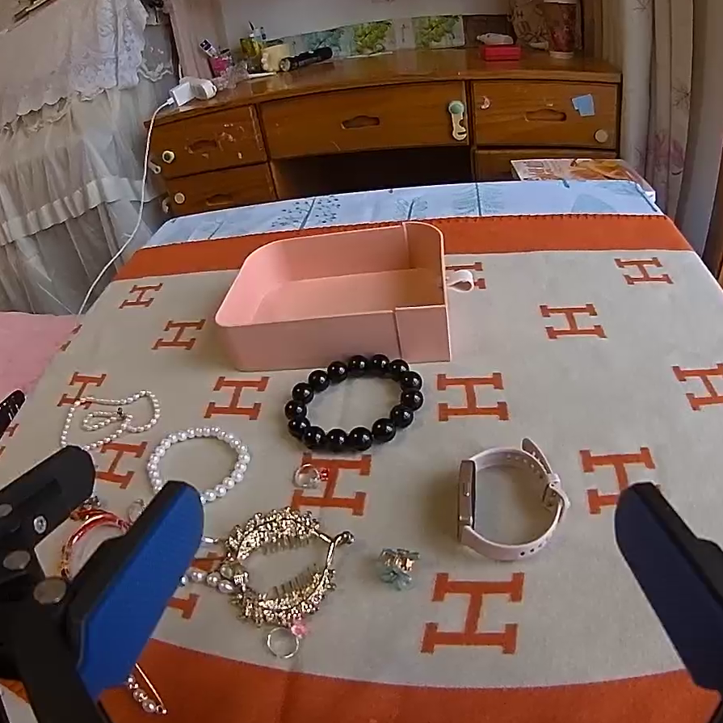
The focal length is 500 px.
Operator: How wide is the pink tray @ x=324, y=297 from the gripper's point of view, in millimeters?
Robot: approx. 188 millimeters
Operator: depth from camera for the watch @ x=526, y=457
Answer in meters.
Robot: approx. 0.270 meters
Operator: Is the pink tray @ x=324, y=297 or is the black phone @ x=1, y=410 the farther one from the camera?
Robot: the black phone
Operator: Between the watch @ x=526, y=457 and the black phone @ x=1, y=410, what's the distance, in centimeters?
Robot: approx. 76.5 centimeters
